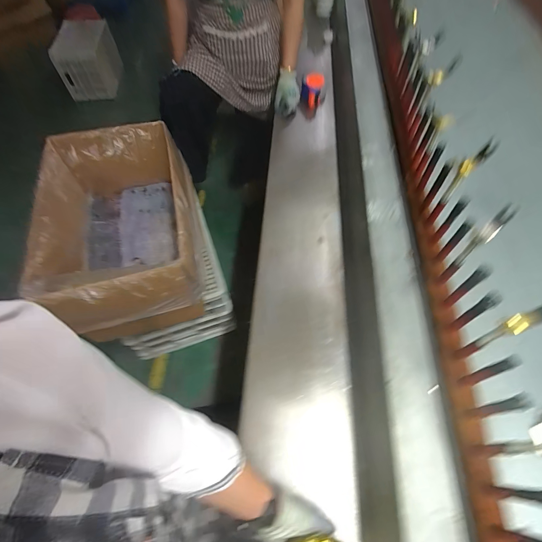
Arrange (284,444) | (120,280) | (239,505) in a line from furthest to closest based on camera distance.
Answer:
(120,280), (284,444), (239,505)

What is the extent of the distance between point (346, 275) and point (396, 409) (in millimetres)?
409

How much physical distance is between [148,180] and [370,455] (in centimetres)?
121.7

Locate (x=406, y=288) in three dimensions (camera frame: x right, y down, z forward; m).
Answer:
(0.297, 0.037, 0.677)

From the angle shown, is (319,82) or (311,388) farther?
(319,82)

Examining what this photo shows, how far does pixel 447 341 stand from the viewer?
59.0cm

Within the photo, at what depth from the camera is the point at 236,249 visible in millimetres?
2024

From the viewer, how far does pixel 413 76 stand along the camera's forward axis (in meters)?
0.885

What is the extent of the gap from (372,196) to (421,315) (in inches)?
13.22

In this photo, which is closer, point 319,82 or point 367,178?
point 367,178

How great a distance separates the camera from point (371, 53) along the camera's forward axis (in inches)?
47.75

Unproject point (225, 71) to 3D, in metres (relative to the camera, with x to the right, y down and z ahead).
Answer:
(-0.188, -0.821, 1.270)

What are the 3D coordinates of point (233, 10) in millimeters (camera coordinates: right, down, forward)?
(-149, -1028, 1218)

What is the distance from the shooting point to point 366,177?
84.3 centimetres

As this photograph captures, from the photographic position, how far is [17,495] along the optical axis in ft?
0.591

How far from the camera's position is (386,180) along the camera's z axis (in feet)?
2.774

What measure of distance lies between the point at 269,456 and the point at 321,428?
0.129 metres

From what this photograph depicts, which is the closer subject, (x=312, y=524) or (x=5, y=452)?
(x=5, y=452)

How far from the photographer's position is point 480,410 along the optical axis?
497 millimetres

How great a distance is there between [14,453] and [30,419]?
0.061ft

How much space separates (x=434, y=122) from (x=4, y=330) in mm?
904

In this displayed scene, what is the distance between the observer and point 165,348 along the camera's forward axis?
1.431m

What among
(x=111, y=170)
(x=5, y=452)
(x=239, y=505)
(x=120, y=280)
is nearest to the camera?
(x=5, y=452)
